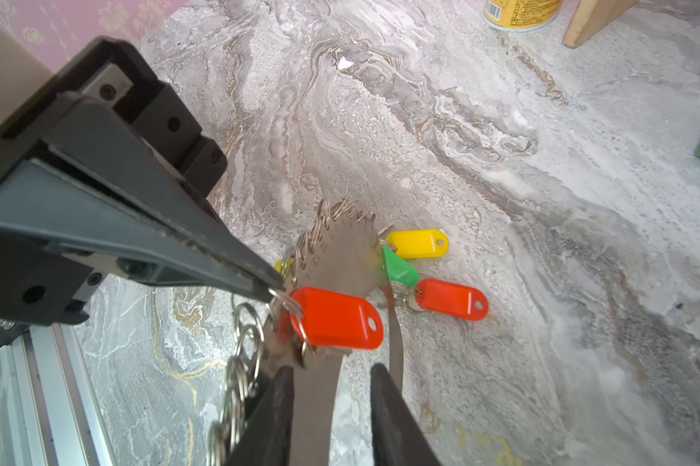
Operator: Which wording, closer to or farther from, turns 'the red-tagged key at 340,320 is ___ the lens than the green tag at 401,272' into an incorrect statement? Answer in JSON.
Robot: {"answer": "farther from"}
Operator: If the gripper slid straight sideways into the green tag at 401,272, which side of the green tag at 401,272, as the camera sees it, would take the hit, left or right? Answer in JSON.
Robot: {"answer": "left"}
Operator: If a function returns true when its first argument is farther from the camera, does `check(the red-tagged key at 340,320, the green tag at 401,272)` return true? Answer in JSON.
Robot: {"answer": "no"}
